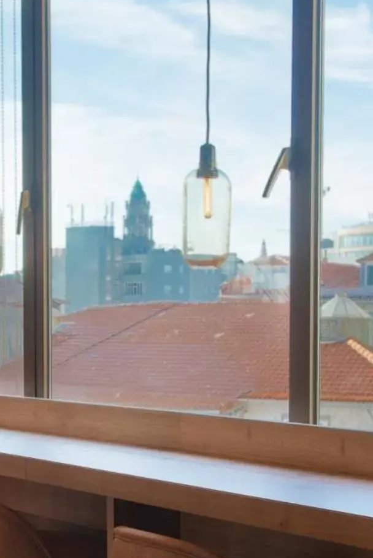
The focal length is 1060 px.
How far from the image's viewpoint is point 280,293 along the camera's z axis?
2842mm

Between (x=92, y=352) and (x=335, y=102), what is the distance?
1.21 meters

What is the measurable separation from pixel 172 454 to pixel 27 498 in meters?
0.68

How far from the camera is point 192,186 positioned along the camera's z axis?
227cm

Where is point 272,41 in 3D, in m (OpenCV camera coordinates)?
(0.22, -0.62, 2.89)

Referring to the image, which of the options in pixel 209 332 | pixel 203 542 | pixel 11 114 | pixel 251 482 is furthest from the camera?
pixel 11 114

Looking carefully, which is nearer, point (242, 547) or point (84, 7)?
point (242, 547)

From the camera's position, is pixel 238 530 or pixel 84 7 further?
pixel 84 7

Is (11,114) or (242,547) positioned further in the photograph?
(11,114)

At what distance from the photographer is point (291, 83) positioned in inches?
110

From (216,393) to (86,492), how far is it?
463mm

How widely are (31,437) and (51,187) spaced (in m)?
0.97

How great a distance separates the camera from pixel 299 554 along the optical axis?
7.78 feet

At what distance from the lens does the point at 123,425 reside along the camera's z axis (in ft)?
9.62

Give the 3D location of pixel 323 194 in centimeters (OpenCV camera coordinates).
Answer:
(34, -21, 274)

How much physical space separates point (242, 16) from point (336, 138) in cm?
49

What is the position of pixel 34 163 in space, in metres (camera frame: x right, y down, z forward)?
(-0.52, -0.39, 3.65)

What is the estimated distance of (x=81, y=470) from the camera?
2.38 metres

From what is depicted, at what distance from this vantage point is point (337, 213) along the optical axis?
269 centimetres

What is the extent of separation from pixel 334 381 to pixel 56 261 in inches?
50.2

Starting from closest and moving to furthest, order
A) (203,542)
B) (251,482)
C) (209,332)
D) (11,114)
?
(251,482) → (203,542) → (209,332) → (11,114)

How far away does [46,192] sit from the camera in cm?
364

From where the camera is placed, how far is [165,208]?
10.6 ft
